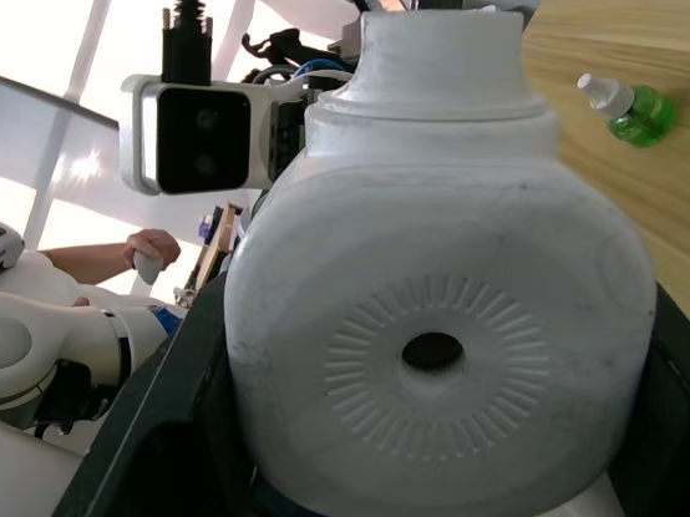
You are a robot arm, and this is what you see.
Input: How long is the white cap in reality? Round it.
Output: About 4 centimeters.
Input: Find the true width of the white cap. Round it.
Output: About 2 centimeters.
Input: How wide must the gripper open to fit around the bottle at x=642, y=115? Round it.
Output: About 4 centimeters.
